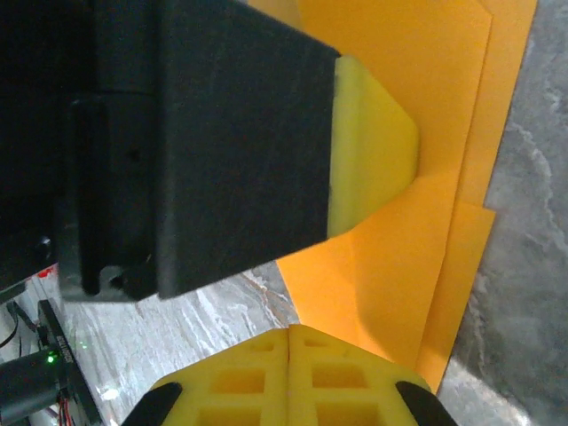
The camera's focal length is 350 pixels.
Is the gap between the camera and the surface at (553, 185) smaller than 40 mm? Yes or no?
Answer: no
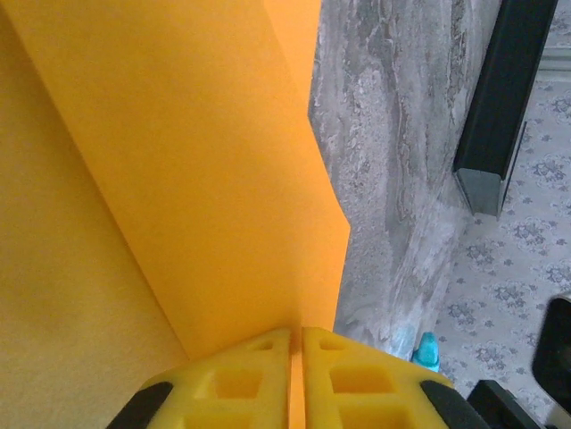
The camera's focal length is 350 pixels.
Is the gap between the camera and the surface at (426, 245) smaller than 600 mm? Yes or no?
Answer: yes
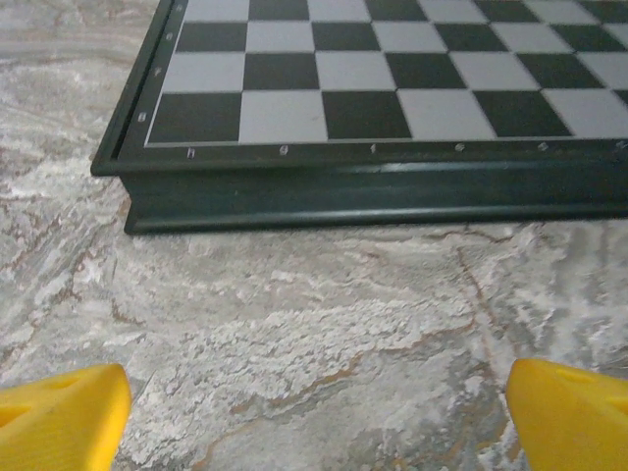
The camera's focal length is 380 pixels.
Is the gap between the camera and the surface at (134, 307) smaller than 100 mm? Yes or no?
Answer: no
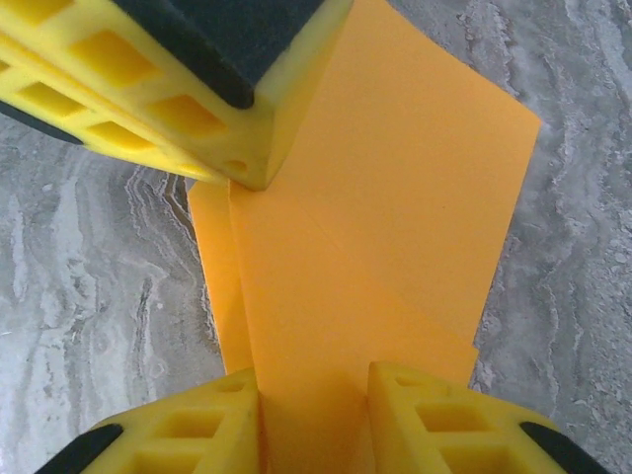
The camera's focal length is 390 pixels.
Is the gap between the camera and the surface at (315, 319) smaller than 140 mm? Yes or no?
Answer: yes
